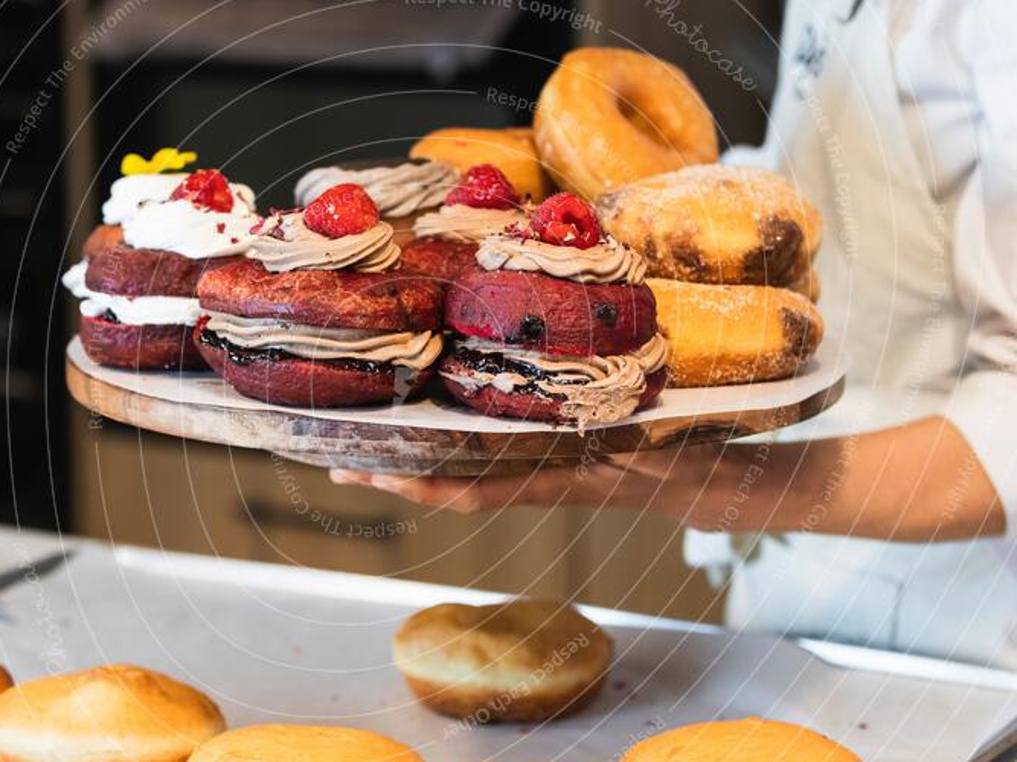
the yellow flower garnish real-world length (metres) = 0.03
depth reading for the plain doughnut located at (98, 729) (metres) = 0.86
larger in reality the round wooden board located at (420, 444) or the raspberry located at (484, 189) = round wooden board
the golden glazed doughnut located at (743, 756) depth from viewpoint (metres) = 0.81
sensor-to-raspberry located at (484, 189) distance (metres) = 0.87
distance from camera to the round wooden board located at (420, 444) (metres) = 0.79
